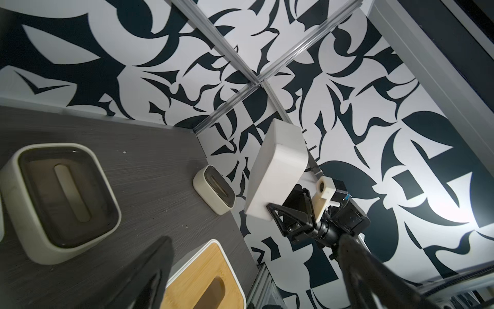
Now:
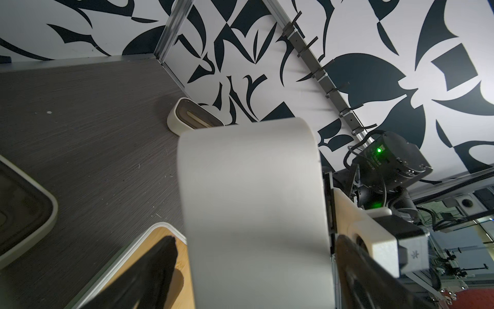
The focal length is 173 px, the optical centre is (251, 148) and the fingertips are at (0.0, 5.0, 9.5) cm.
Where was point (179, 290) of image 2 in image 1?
[221, 299]
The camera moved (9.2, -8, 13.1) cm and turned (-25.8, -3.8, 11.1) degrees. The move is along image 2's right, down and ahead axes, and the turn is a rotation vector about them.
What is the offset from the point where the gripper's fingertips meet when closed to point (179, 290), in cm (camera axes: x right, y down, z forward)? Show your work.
Match in image 1: (221, 299)
Lens distortion: small
Without the rotation = (221, 299) rotated by (25.8, 3.8, -11.1) degrees = (255, 197)
Disparity in y = 197 - 290 = -93 px
Pixels from centre = 197 - 148 = 49 px
Depth = (focal length * move down - pixels from centre * move ahead) / disparity = (173 * (-8) - 49 * 13.1) / (-93) = (-1384 - 641.9) / (-93) = -2025.9 / (-93) = 21.8 cm
Right of the camera ≈ -9.1 cm
Down from the camera ≈ 16.8 cm
From the fingertips = (right, down, depth) - fingertips = (-9.1, 16.8, 21.8) - (0.0, 5.0, 9.5) = (-9.1, 11.8, 12.3) cm
Between the fingers? no
